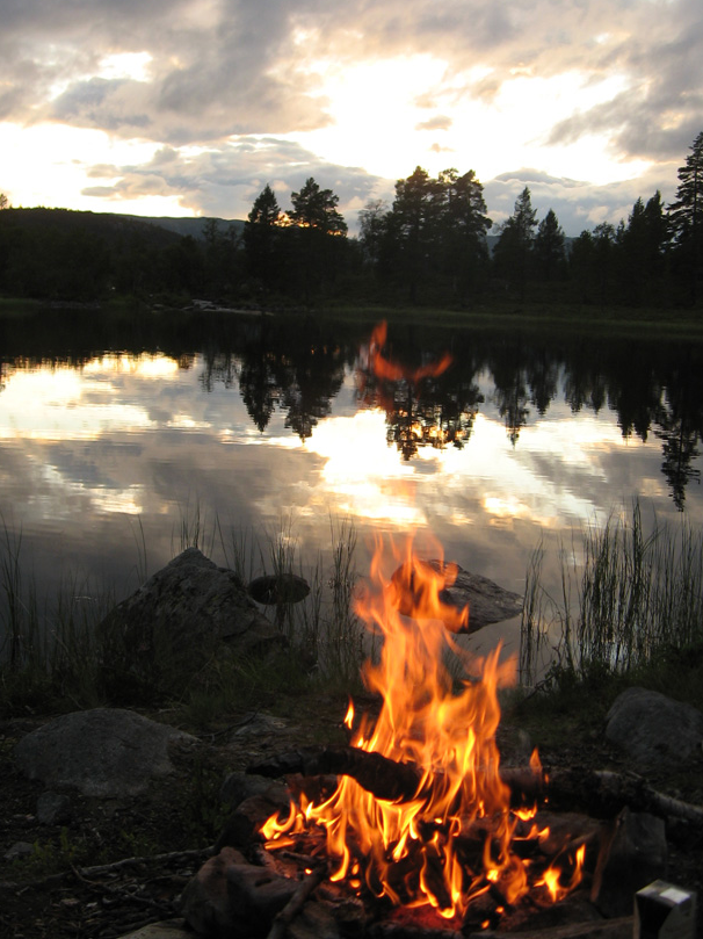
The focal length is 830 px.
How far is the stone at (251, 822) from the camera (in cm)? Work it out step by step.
Edges: (219, 849), (276, 795)
Actual size ≈ 41.5 cm
Size in pixels = √((276 - 219)² + (849 - 795)²) = 79 px
Depth = focal length × actual size / size in pixels = 830 × 41.5 / 79 = 436.0 cm
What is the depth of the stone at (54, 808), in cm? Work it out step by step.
Edges: (36, 807), (73, 808)
Actual size ≈ 22.2 cm
Size in pixels = √((73 - 36)² + (808 - 807)²) = 37 px
Depth = focal length × actual size / size in pixels = 830 × 22.2 / 37 = 498.0 cm
